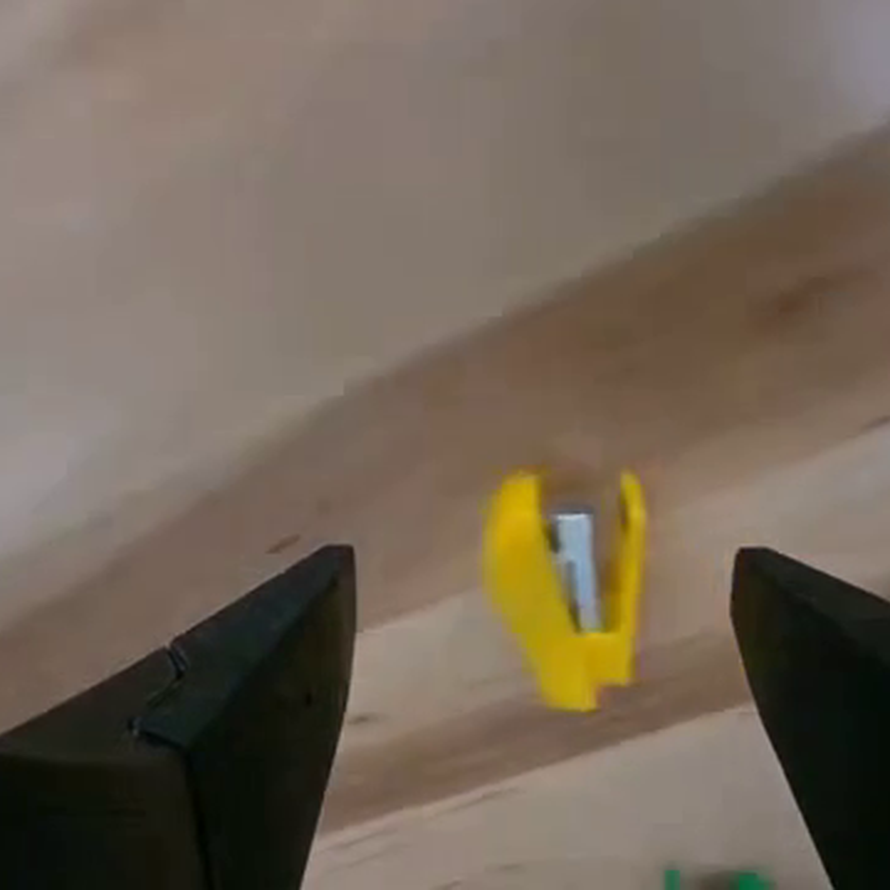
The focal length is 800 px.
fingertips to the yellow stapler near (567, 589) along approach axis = 2.6 centimetres.
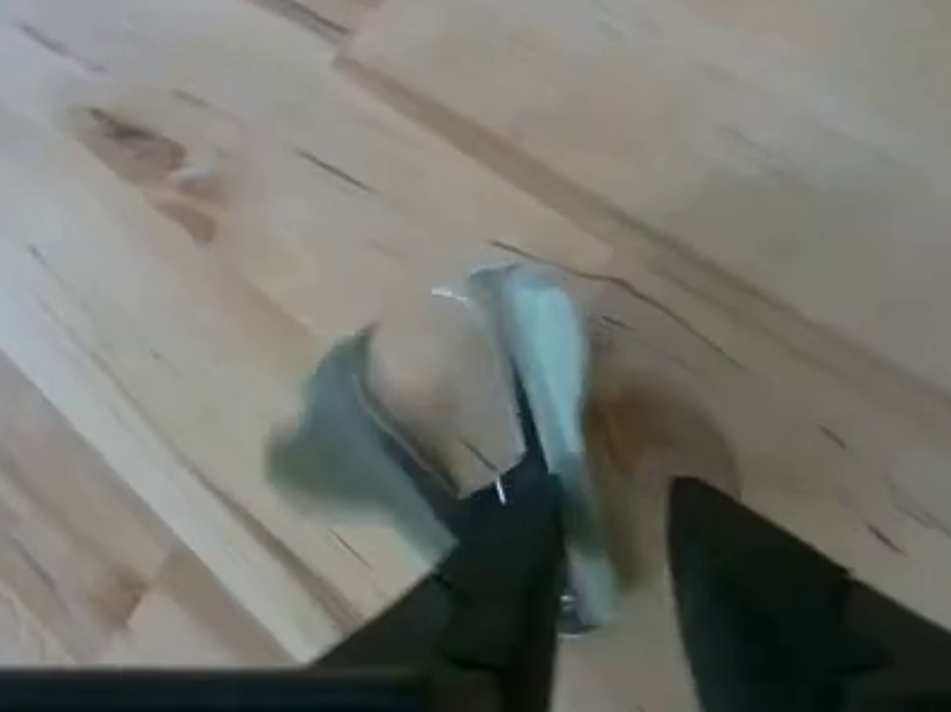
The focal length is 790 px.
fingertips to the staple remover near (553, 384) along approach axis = 2.6 centimetres.
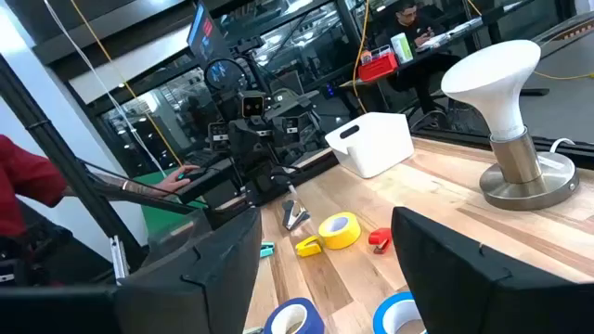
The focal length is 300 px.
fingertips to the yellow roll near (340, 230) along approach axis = 28.1 centimetres.
